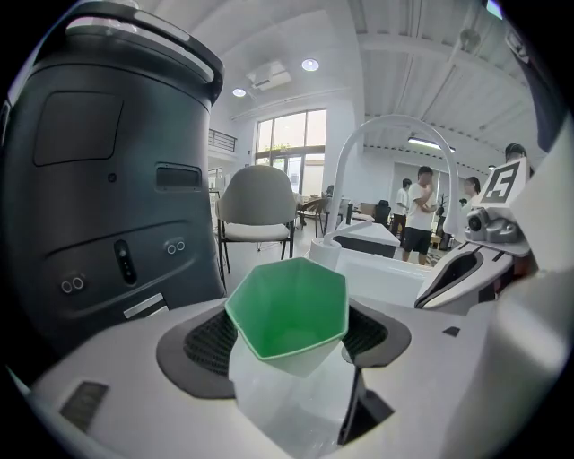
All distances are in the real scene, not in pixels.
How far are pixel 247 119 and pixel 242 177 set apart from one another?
6959mm

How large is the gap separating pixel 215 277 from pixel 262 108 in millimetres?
6638

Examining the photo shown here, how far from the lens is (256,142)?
5404 mm

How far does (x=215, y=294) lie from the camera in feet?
1.372

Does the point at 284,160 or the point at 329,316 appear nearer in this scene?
the point at 329,316

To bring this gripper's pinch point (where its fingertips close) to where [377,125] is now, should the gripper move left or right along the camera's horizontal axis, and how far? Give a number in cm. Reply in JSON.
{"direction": "right", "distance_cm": 14.6}

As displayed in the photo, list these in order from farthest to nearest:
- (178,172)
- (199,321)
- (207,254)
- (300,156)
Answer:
(300,156)
(207,254)
(178,172)
(199,321)

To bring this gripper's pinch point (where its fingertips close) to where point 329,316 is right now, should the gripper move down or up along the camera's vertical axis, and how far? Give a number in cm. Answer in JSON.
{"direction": "down", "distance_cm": 1.9}

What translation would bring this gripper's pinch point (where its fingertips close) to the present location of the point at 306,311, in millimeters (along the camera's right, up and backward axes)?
(11, -22, -5)

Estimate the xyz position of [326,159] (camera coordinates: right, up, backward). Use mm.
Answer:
(1390, 2506, -4279)

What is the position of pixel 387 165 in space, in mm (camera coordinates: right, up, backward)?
(3251, 2123, -3519)

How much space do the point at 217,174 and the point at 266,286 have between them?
22.270 ft

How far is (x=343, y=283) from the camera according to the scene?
91 millimetres

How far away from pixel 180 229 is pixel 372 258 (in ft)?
1.873

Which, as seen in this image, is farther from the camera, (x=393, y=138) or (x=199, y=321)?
(x=393, y=138)

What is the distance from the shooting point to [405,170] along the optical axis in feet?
10.870

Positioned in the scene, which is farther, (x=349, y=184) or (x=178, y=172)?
(x=349, y=184)

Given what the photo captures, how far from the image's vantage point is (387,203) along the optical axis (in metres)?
3.640

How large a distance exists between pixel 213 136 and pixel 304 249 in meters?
5.912

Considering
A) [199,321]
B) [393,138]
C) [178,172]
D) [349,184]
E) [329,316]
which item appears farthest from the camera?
[349,184]

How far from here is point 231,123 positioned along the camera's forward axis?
5151 millimetres

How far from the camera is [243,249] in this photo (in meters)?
1.626

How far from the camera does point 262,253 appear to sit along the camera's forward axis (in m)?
1.587

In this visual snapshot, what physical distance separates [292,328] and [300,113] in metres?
6.376

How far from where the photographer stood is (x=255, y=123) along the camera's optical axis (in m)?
5.050

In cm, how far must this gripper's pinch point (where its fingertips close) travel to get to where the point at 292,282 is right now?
0.9

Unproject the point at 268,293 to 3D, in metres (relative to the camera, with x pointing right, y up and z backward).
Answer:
(-0.015, -0.055, -0.113)
